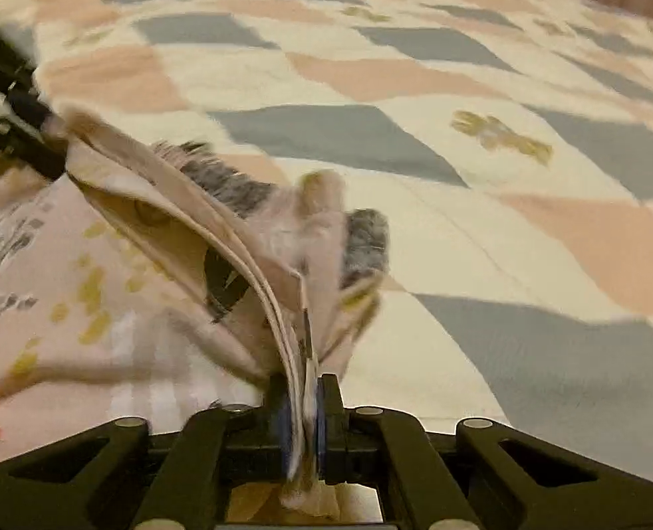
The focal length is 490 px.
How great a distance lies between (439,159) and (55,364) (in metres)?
0.286

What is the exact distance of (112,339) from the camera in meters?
0.145

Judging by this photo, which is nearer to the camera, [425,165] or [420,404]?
[420,404]

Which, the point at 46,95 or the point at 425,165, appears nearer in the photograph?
the point at 425,165

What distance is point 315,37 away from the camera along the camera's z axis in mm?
538

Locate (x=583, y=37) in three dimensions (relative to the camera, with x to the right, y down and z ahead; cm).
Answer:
(45.8, -40.7, 73.5)

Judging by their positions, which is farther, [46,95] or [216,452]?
[46,95]

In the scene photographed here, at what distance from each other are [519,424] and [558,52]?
2.061ft

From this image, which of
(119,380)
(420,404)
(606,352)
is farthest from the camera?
(606,352)

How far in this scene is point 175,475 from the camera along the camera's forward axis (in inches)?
2.72

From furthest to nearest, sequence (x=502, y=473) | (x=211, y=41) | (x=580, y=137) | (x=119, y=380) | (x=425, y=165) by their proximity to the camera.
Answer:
(x=211, y=41)
(x=580, y=137)
(x=425, y=165)
(x=119, y=380)
(x=502, y=473)

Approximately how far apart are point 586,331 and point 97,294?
0.224 m

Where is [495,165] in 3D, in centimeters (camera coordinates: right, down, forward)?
(12.3, -7.3, 34.5)

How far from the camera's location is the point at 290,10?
61.6cm

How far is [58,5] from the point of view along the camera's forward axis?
0.583 m

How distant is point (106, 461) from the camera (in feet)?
0.228

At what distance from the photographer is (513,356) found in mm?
208

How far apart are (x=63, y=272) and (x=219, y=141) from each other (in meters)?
0.214

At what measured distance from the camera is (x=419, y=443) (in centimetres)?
8.3

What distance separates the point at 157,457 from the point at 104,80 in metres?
0.451

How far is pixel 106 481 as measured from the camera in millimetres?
64

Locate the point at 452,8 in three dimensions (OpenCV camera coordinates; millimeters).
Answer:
(214, -435, 744)

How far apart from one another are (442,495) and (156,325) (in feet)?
0.370
